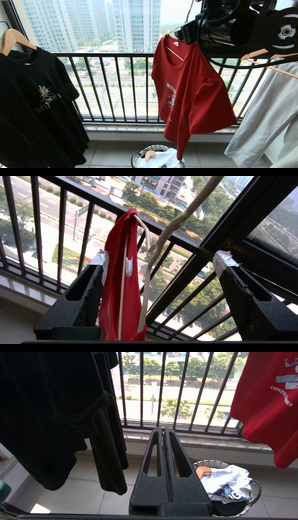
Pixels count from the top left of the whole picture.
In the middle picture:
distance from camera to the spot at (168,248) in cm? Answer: around 66.3 cm
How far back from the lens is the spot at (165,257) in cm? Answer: around 68.9 cm
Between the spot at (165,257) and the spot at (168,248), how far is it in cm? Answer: around 4.8 cm
